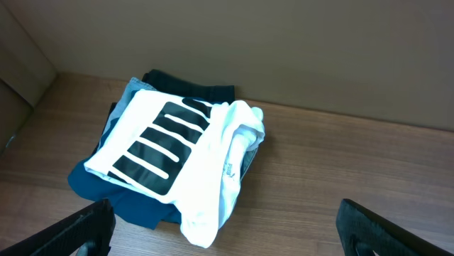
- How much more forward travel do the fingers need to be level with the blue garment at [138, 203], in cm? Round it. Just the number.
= 18
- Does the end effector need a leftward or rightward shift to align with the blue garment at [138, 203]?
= left
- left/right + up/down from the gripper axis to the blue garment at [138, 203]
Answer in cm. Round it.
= 13 to the left / 17 down
